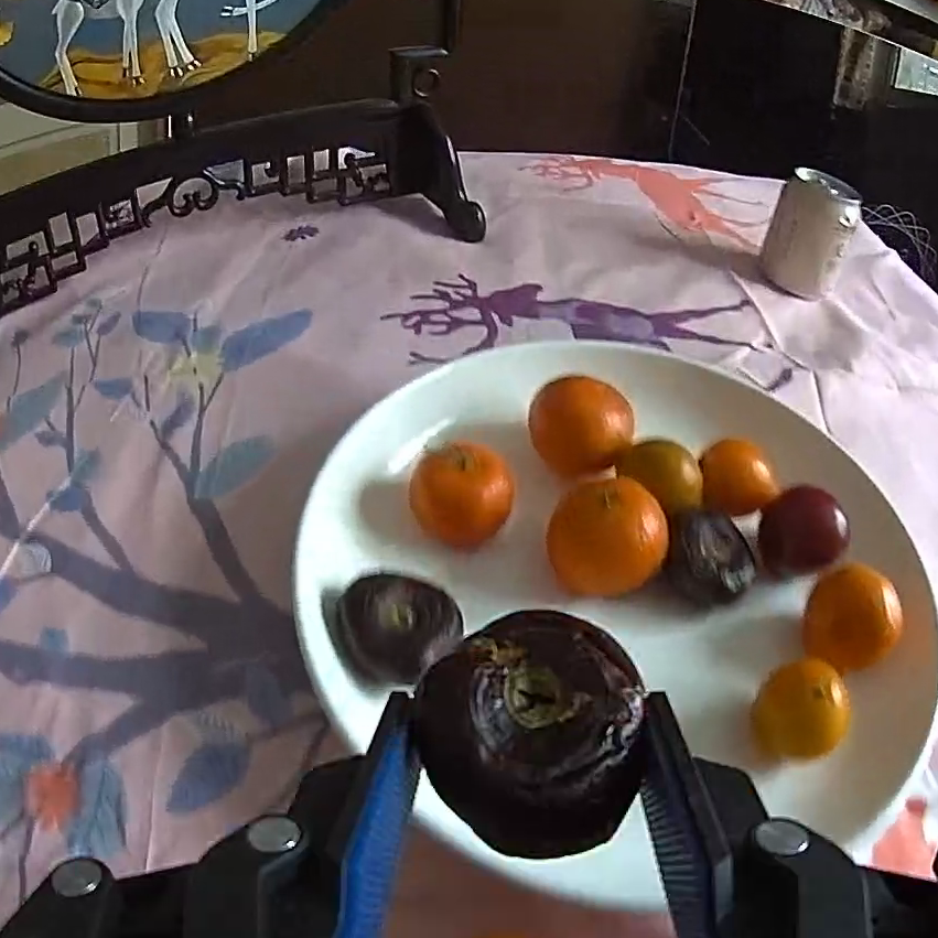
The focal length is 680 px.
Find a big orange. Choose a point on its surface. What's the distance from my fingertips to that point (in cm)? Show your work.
Where the fingertips would meet: pixel (522, 712), depth ≈ 13.1 cm
Big orange: pixel (582, 424), depth ≈ 27.6 cm
Ahead = object depth - fingertip depth = 27.6 - 13.1 = 14.5 cm
Right of the fingertips ≈ 2.4 cm
Down from the fingertips ≈ -8.0 cm
Total distance = √(ahead² + right² + down²) = √(14.5² + 2.4² + (-8.0)²) = 16.7 cm
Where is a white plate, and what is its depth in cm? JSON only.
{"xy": [711, 664], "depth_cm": 25.0}
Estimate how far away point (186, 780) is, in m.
0.201
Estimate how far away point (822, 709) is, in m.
0.203
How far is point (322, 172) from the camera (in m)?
0.432
